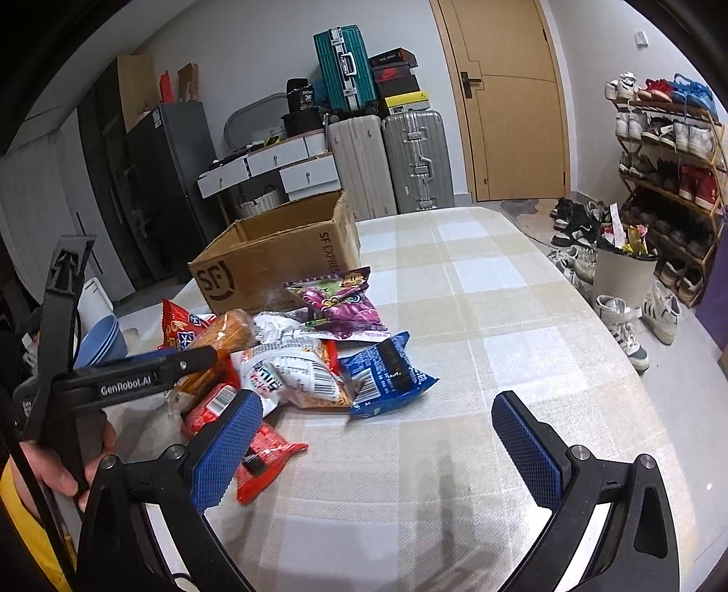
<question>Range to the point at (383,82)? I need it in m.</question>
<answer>1.284m</answer>
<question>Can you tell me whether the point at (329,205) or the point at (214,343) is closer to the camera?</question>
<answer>the point at (214,343)</answer>
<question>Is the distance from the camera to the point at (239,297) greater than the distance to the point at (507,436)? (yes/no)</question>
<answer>yes</answer>
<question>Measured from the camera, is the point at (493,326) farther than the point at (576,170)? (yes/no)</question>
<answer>no</answer>
